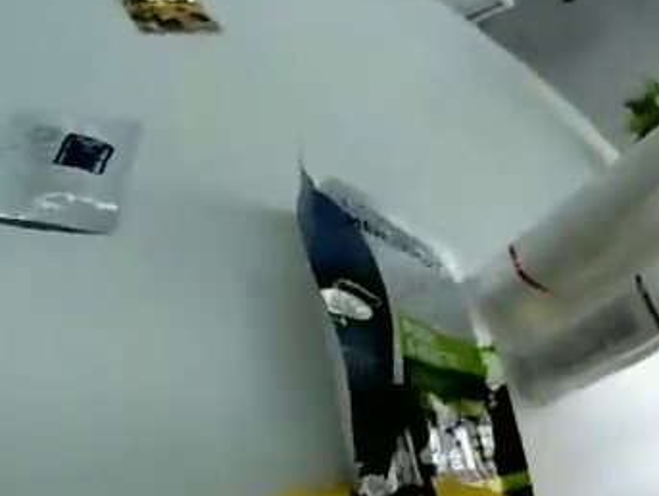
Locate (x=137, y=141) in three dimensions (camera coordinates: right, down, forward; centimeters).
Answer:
(-8.4, -4.8, 16.0)

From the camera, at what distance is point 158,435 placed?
100 mm

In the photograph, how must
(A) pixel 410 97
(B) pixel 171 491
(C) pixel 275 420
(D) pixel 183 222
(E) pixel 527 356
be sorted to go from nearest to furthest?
1. (B) pixel 171 491
2. (C) pixel 275 420
3. (D) pixel 183 222
4. (E) pixel 527 356
5. (A) pixel 410 97

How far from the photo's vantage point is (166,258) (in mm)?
135

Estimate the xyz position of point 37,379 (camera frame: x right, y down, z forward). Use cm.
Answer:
(-8.6, 3.3, 9.0)

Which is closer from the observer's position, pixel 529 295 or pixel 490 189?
pixel 529 295

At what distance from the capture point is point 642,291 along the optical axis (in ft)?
0.43

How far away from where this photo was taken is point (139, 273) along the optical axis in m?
0.13

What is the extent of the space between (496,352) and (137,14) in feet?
1.00

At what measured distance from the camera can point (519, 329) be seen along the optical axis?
0.19m

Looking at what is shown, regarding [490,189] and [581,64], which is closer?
[490,189]

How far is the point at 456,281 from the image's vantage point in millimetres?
201

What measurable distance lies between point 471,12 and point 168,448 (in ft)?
4.77

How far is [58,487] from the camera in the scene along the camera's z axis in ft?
0.25

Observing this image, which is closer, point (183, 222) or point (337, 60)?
point (183, 222)

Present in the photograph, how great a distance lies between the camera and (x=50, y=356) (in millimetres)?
97

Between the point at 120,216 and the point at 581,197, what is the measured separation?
190mm

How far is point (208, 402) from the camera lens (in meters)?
0.11

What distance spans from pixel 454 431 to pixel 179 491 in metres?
0.10

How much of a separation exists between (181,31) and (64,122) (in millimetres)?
120

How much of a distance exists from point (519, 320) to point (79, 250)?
19.6 centimetres

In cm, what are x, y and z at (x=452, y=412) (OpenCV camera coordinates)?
(4.8, 6.4, 14.5)

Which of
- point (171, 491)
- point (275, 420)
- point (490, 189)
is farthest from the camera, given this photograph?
point (490, 189)
